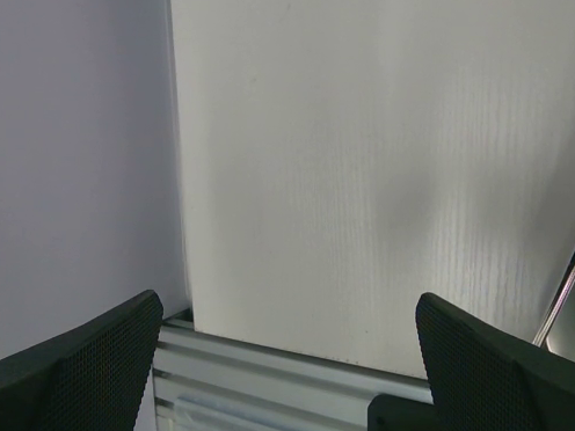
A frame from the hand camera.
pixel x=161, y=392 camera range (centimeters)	42
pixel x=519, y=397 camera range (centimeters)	8
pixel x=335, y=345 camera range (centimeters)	32
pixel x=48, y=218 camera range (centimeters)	33
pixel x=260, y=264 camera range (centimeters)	34
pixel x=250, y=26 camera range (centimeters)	32
